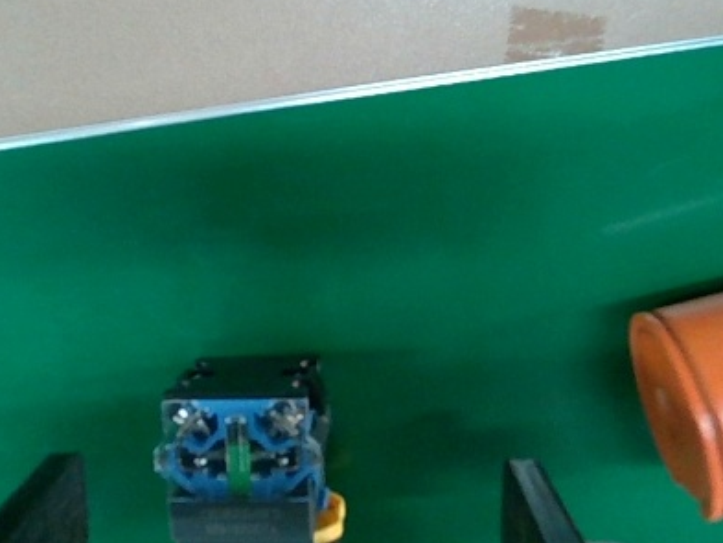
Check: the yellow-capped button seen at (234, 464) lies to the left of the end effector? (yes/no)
yes
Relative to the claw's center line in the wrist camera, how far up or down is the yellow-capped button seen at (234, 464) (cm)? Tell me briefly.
Approximately 1.3 cm up.
